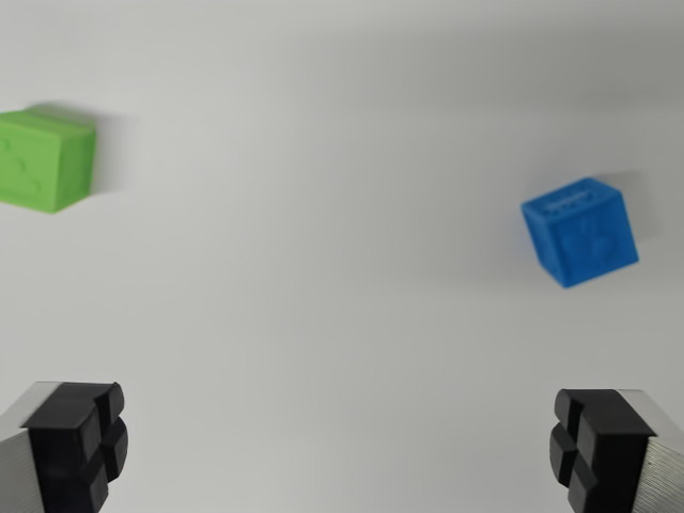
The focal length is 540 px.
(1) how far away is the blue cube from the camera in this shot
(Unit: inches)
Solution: I'd say 14.9 inches.
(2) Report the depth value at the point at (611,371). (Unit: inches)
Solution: That's 18.5 inches.
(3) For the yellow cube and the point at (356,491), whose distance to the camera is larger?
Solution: I don't see a yellow cube.
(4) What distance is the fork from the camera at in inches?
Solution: No fork in view, so I can't say.
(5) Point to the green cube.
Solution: (43,160)
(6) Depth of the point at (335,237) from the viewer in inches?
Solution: 16.9 inches.
